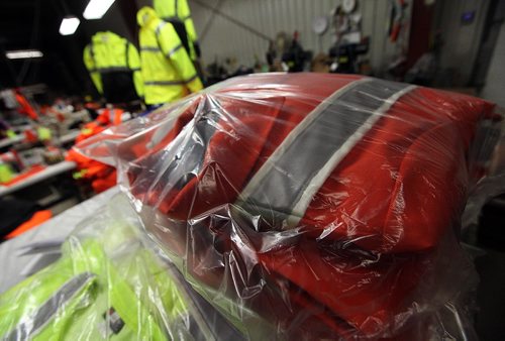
### Can you estimate how far the surface at (391, 228) is from the jacket sleeve near (179, 57)?
I'd say 2.08 m.

### Pick the nearer of the surface at (435, 50) and the surface at (490, 278).
The surface at (490, 278) is nearer the lens.

### Which is nearer to us in this shot, the surface at (257, 189) or the hanging garment near (164, 61)?
Should be the surface at (257, 189).

### distance from camera to the jacket sleeve near (179, 57)?
Depth: 2.23 m.

### Find the distance between the hanging garment near (164, 61) and the surface at (490, 278).
2.41 m or so.

